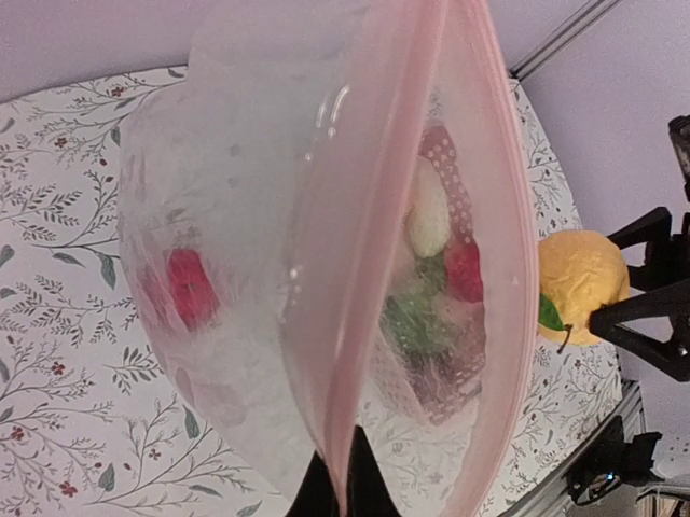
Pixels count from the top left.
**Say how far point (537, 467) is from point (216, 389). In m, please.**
0.479 m

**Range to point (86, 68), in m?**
Approximately 0.339 m.

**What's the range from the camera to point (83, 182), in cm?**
I'd say 32.5 cm.

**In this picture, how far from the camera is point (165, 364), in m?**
I'd say 0.314 m.

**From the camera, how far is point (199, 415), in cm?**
31.6 cm, roughly.

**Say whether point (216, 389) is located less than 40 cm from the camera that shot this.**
yes

